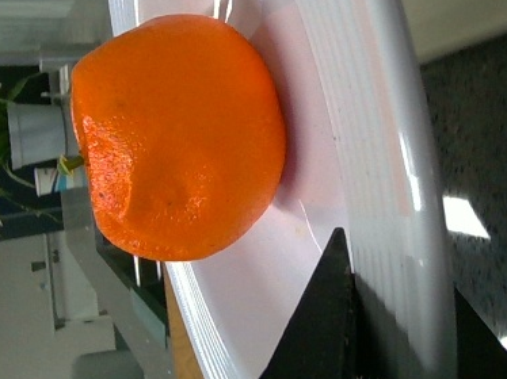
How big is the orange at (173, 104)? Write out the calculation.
True span ≈ 6.8 cm
Edge pixels: (154, 21), (209, 254)
Apparent span = √((209 - 154)² + (254 - 21)²) = 239 px
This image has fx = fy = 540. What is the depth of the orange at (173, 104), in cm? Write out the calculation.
Depth = focal length · true span / apparent span = 540 · 6.8 / 239 = 15.4 cm
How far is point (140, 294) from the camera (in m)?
0.785
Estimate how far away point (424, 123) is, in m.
0.062
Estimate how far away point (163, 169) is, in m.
0.138
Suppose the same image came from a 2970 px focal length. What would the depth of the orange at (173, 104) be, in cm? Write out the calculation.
Depth = focal length · true span / apparent span = 2970 · 6.8 / 239 = 84.5 cm
